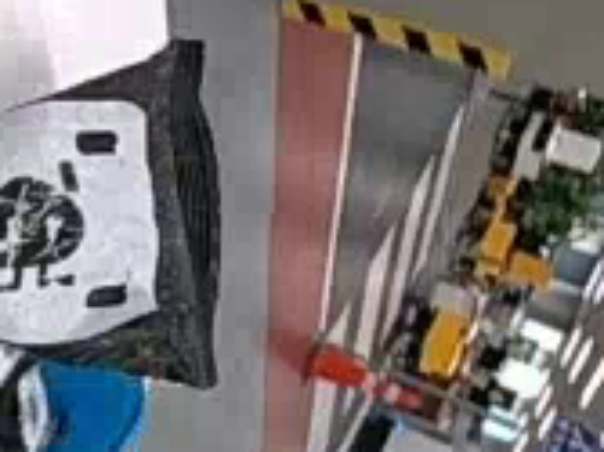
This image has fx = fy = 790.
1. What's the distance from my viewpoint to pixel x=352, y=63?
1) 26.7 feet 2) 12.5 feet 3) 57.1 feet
2
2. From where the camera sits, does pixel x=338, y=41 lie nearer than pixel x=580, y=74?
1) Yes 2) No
2
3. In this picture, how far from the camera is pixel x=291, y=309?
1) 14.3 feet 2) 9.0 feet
1
